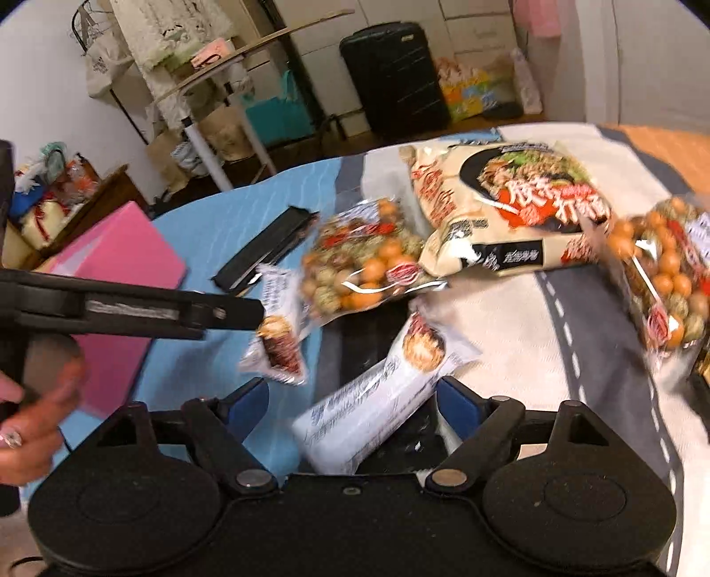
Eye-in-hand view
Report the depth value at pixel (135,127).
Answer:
136.8 cm
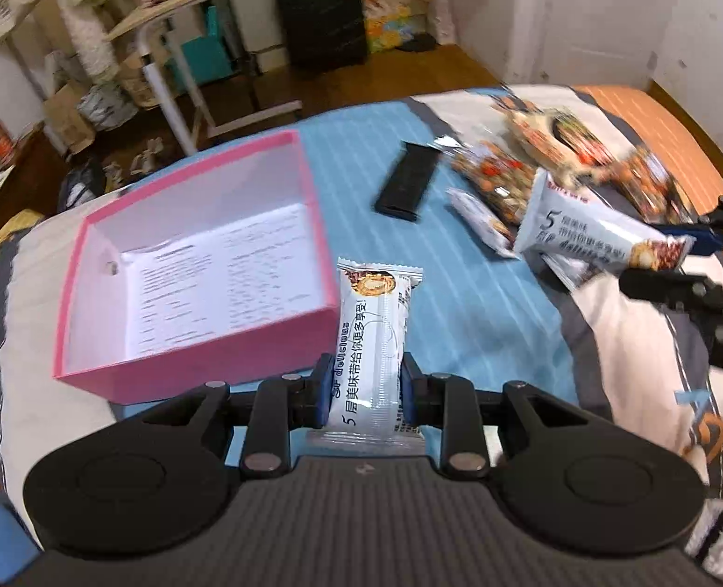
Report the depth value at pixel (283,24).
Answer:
110.0 cm
